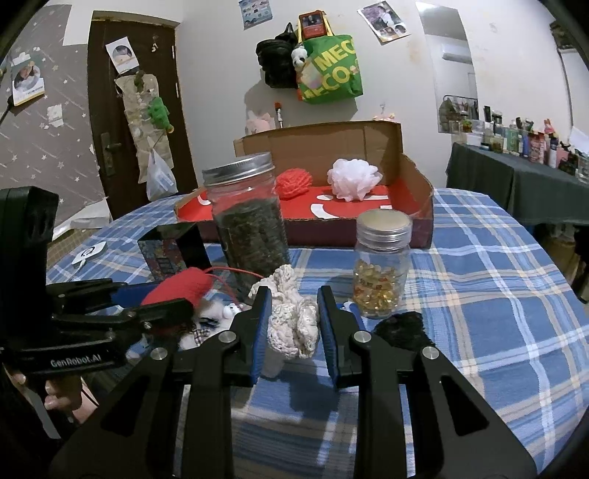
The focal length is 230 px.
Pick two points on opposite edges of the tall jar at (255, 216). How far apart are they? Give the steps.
True span ≈ 5.2 cm
Opposite edges: (216, 226), (280, 210)
Apparent span = √((280 − 216)² + (226 − 210)²) = 66 px
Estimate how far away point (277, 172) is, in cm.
51.5
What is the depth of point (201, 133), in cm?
150.6
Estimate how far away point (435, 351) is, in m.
0.063
